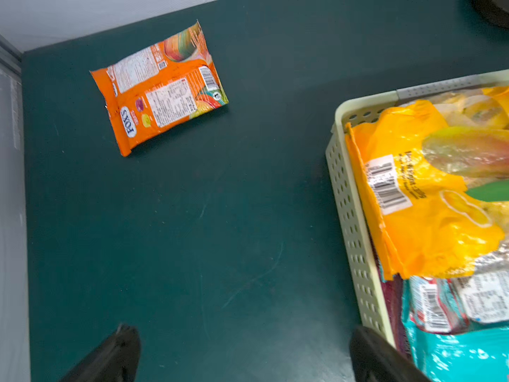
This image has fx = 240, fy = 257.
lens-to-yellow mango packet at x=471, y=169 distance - 17.9 centimeters.
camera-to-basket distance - 24.1 centimeters.
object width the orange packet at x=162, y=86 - 16.6 centimeters.
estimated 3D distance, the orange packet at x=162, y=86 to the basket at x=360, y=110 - 25.3 centimeters.
